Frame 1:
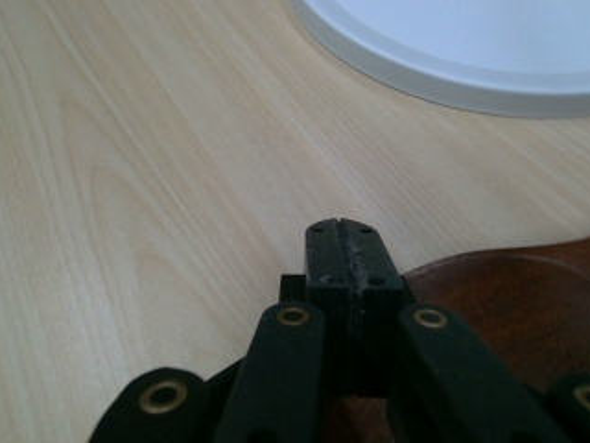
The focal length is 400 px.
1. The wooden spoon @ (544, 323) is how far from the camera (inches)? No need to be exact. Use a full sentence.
Relative to the camera, the wooden spoon @ (544, 323) sits at a depth of 4 inches.
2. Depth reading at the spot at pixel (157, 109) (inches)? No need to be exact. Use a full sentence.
In this image, the depth of the spot at pixel (157, 109) is roughly 6 inches.
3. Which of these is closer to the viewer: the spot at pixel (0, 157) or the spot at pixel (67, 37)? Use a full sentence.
Weighing the spot at pixel (0, 157) against the spot at pixel (67, 37) for camera distance, the nearer is the spot at pixel (0, 157).
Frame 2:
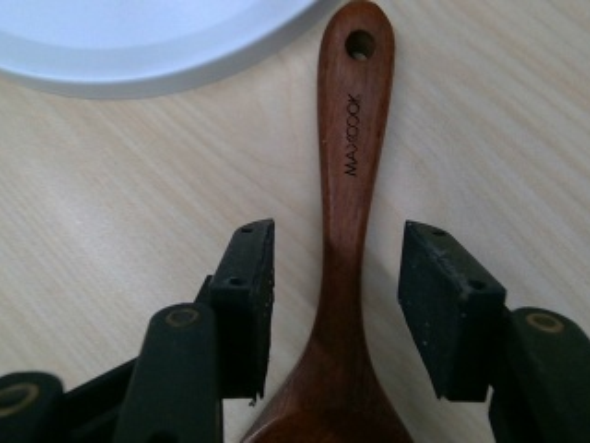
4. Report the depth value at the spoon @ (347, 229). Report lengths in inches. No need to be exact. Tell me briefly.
The depth of the spoon @ (347, 229) is 5 inches.
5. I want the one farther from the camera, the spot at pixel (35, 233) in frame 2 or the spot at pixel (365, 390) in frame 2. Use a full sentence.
Between the spot at pixel (35, 233) in frame 2 and the spot at pixel (365, 390) in frame 2, the one lying at greater depth is the spot at pixel (35, 233) in frame 2.
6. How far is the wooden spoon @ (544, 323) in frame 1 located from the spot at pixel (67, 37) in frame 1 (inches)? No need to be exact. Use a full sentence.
From the wooden spoon @ (544, 323) in frame 1 to the spot at pixel (67, 37) in frame 1 it is 9 inches.
